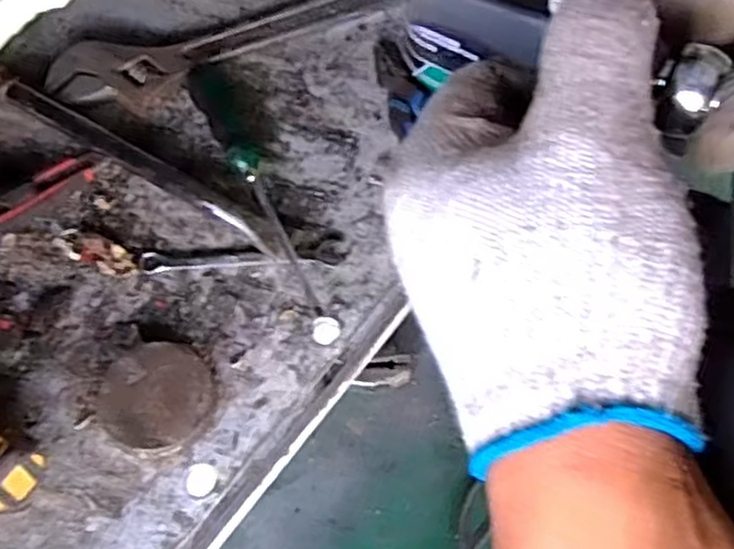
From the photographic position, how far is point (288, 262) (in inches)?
24.51

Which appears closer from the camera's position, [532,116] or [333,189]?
[532,116]

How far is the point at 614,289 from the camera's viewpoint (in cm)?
17.7

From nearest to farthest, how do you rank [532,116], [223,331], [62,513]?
[532,116]
[62,513]
[223,331]

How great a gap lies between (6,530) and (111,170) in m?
0.298

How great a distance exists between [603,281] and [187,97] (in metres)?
0.578

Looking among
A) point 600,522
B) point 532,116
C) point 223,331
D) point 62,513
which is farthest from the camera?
point 223,331

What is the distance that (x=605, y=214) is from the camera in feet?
0.595

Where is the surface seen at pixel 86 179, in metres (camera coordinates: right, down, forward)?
(-0.240, -0.081, 0.653)

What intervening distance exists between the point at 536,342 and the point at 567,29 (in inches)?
3.38

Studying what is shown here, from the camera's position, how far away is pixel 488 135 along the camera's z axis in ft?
0.702

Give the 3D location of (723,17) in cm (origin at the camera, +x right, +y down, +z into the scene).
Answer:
(12.1, -8.8, 26.0)

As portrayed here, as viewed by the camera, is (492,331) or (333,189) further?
(333,189)

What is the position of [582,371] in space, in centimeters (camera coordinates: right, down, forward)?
(4.9, 2.2, 17.4)

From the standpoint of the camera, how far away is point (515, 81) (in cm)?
23.9

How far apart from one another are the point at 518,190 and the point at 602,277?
3.0 cm

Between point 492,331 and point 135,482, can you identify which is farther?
point 135,482

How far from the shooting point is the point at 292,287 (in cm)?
61.8

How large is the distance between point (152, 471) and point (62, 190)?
257 mm

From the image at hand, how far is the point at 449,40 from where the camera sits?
25.36 inches

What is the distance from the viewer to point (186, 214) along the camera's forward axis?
2.120 ft

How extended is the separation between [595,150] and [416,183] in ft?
0.158

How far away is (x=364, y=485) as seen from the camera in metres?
1.069
